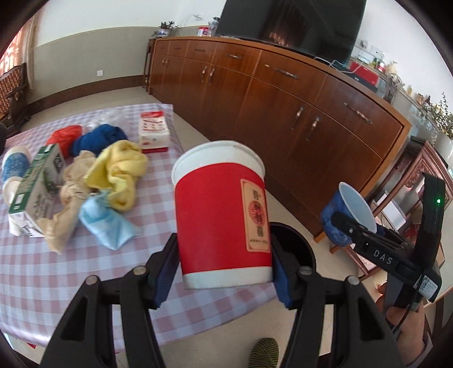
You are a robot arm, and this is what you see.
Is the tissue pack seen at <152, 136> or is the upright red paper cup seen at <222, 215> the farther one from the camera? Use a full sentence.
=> From the camera's viewpoint, the farther of the tissue pack seen at <152, 136> and the upright red paper cup seen at <222, 215> is the tissue pack.
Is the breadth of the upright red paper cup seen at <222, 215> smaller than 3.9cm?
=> nope
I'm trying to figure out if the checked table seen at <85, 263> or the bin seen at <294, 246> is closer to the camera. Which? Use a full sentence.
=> Of the checked table seen at <85, 263> and the bin seen at <294, 246>, nearest the camera position is the checked table.
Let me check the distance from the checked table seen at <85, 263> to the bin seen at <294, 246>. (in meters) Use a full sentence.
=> Measured in 3D, the distance from the checked table seen at <85, 263> to the bin seen at <294, 246> is 0.579m.
